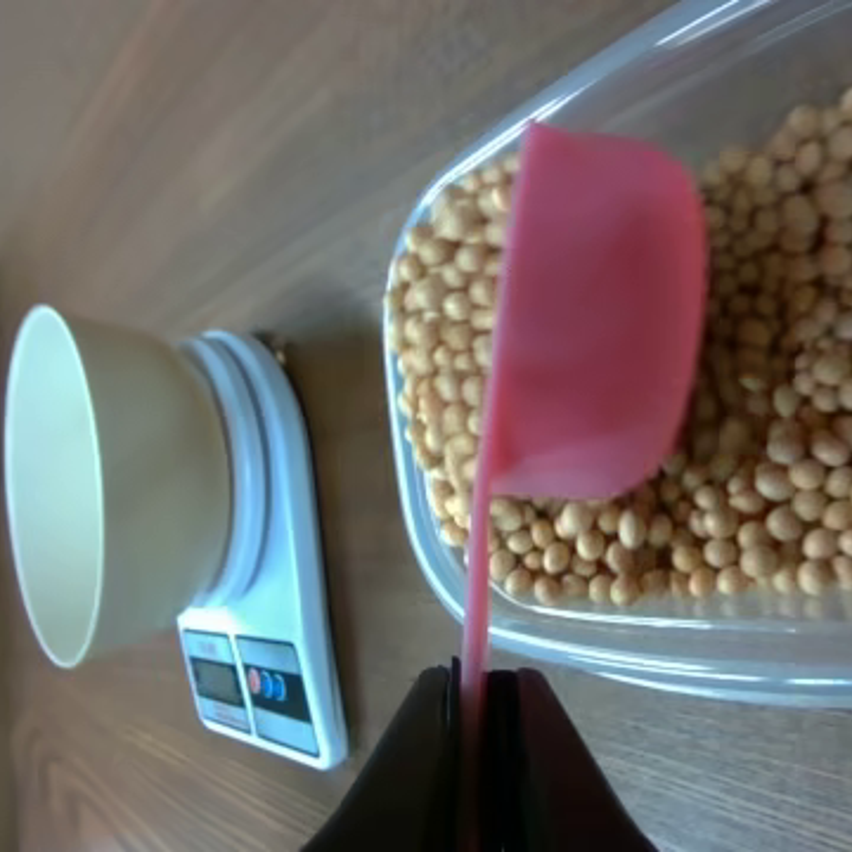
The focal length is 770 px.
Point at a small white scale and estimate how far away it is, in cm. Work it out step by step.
Position in the image: (252, 628)
Edge pixels: (217, 333), (271, 751)
Span in pixels = sqrt((271 - 217)^2 + (751 - 333)^2) = 421 px
Real span ≈ 21.4 cm
Depth = focal length * real span / span in pixels = 770 * 21.4 / 421 = 39.1 cm
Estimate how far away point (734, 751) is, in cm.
21.1
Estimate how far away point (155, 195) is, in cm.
52.9
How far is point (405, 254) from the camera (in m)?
0.191
